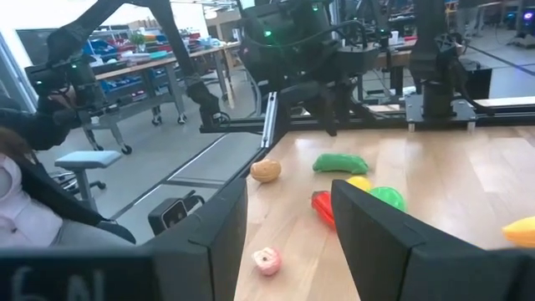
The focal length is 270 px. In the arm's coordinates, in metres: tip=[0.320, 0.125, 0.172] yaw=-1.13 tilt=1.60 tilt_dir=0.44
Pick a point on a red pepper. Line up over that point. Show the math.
Red pepper: pixel (322, 206)
Spot straight below the gripper: below the image
Error right in the image ≈ 0.038 m
Error up in the image ≈ 0.226 m
Image right, in the arm's axes = (cos(yaw), sin(yaw)) = (cos(-1.13), sin(-1.13)) = (0.427, -0.904)
Image up, in the arm's axes = (-sin(yaw), cos(yaw)) = (0.904, 0.427)
Move = error right × image right + error up × image up = 0.038 × (0.427, -0.904) + 0.226 × (0.904, 0.427) = (0.221, 0.062) m
New position = tip + move = (0.320, 0.125) + (0.221, 0.062) = (0.541, 0.187) m
Length of the move = √(0.221² + 0.062²) = 0.230 m
Lined up before the move (within 0.02 m)? 0.230 ≥ 0.02, so no
